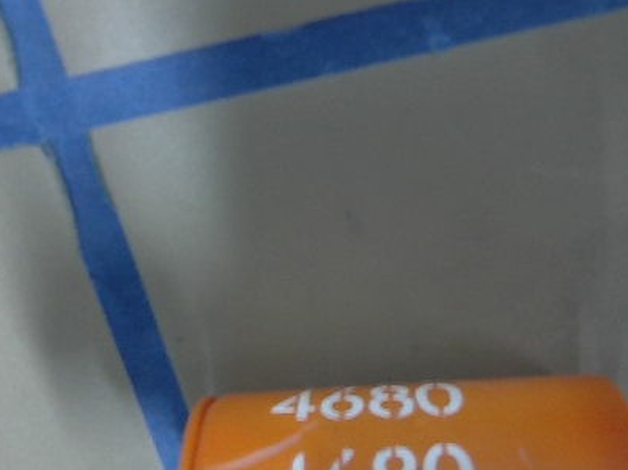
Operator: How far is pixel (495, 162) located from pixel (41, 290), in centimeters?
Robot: 9.5 cm
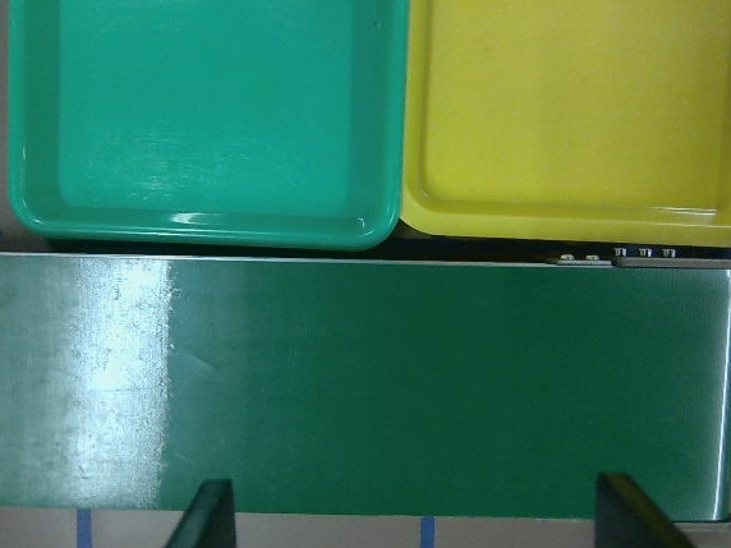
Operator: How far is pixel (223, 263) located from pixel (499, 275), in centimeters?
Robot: 15.9 cm
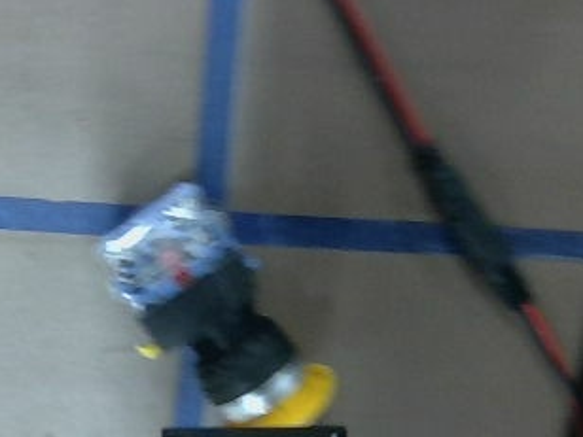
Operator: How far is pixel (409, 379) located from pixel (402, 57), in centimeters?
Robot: 10.5 cm
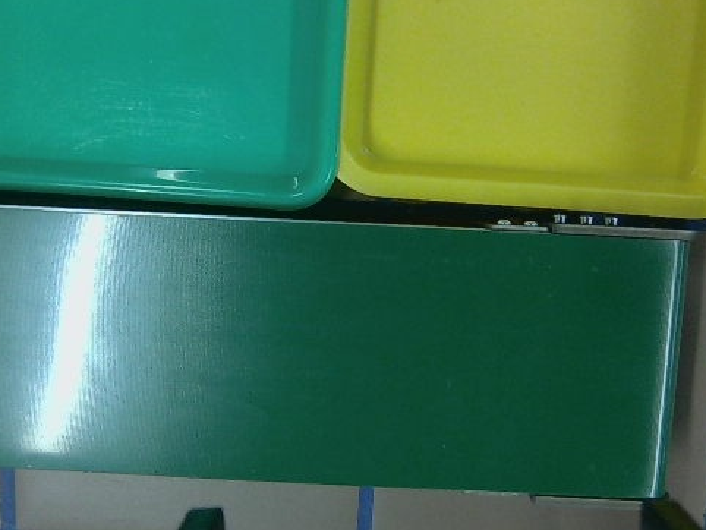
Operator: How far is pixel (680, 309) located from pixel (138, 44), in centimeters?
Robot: 36.2 cm
